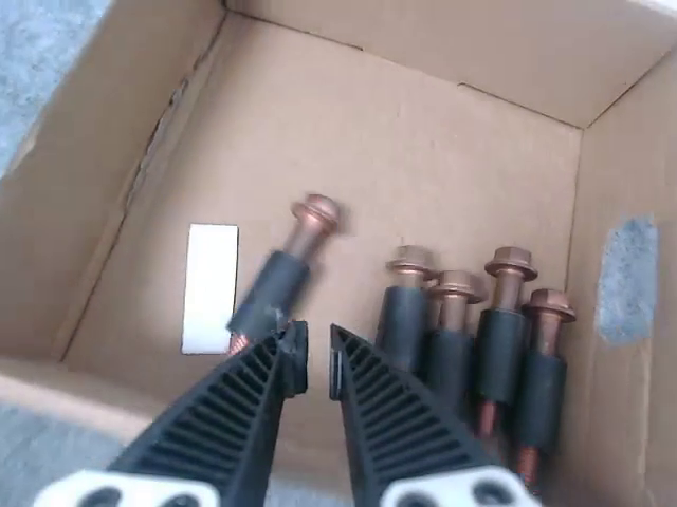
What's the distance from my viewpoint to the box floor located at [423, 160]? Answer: It's 9 inches away.
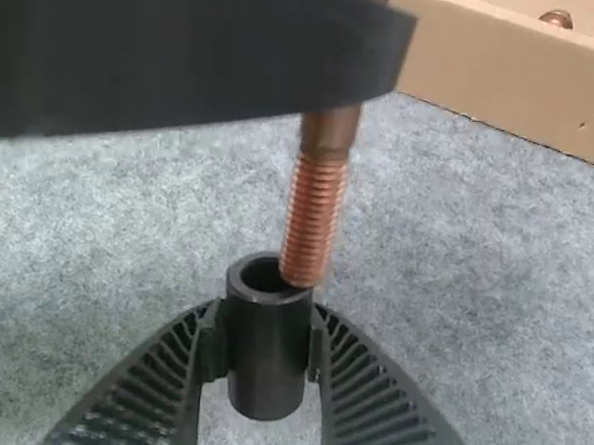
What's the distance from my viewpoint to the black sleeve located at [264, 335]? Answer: It's 5 inches away.
